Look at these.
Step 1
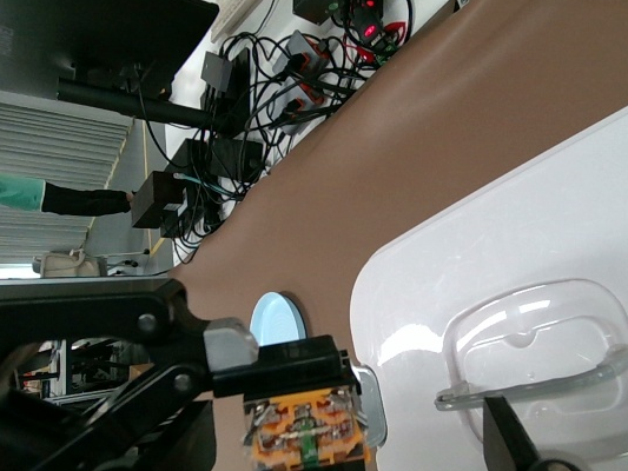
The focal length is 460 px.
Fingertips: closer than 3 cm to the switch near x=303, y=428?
No.
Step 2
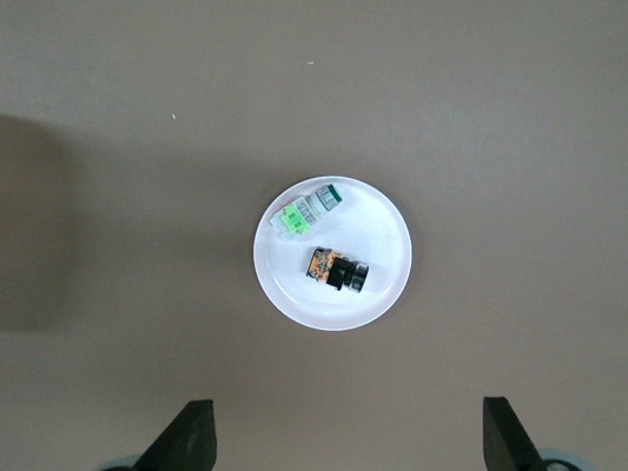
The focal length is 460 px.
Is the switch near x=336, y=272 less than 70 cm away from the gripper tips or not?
Yes.
